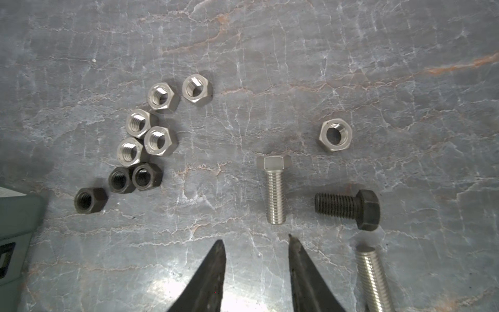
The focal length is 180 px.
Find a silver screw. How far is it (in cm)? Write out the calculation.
Position in the image: (376, 295)
Endpoints: (362, 282), (385, 276)
Size in pixels = √((385 - 362)² + (282 - 276)²) = 24 px
True size ≈ 1.7 cm
Distance from the camera = focal length × true size / size in pixels = 180 × 1.7 / 24 = 12.8 cm
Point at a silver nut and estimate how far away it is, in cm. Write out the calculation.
Position in the image: (160, 140)
Endpoints: (144, 141), (177, 141)
Size in pixels = 177 - 144 = 33 px
True size ≈ 2.8 cm
Distance from the camera = focal length × true size / size in pixels = 180 × 2.8 / 33 = 15.3 cm
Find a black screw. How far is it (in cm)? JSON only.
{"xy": [359, 208], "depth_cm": 12.3}
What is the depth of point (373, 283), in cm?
12.7
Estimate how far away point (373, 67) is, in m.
0.151
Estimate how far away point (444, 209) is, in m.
0.133
